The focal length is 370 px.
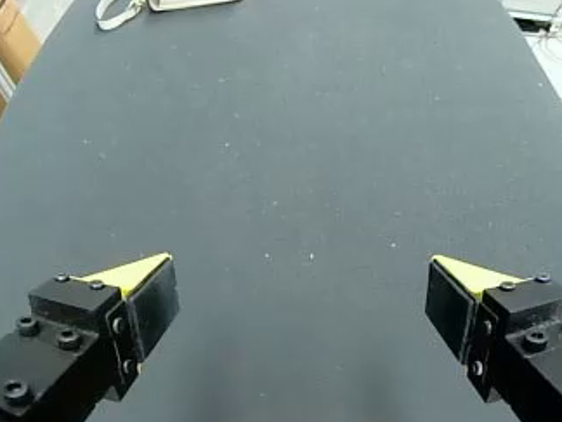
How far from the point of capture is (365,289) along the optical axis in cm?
25.2

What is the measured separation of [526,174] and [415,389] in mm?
207

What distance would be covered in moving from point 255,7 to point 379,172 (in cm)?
28.3

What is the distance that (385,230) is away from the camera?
270 mm

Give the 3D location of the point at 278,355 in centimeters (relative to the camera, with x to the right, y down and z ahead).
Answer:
(-0.3, 9.9, 23.7)

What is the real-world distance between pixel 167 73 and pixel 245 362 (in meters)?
0.303

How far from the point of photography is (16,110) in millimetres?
374

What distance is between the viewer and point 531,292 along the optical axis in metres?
0.071

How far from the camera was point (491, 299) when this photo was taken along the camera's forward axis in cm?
7.5

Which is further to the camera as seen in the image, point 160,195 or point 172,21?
point 172,21

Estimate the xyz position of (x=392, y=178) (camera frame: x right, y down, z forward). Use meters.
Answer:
(0.091, -0.025, 0.290)

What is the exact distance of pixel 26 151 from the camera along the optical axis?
339 mm

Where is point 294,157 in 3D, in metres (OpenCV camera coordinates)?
(0.011, -0.045, 0.307)

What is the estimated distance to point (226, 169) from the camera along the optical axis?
308 mm

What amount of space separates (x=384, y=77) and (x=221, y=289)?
25.4 centimetres

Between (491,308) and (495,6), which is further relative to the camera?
(495,6)

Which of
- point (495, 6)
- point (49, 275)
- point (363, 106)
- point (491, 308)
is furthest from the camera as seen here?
point (495, 6)

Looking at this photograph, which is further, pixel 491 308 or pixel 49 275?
pixel 49 275

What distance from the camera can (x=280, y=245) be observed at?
0.273m

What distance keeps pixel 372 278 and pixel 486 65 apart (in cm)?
27.7

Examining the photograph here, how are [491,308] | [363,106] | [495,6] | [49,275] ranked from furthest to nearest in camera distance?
[495,6], [363,106], [49,275], [491,308]

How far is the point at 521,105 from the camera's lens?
0.310 metres

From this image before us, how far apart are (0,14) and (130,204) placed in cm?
90.5
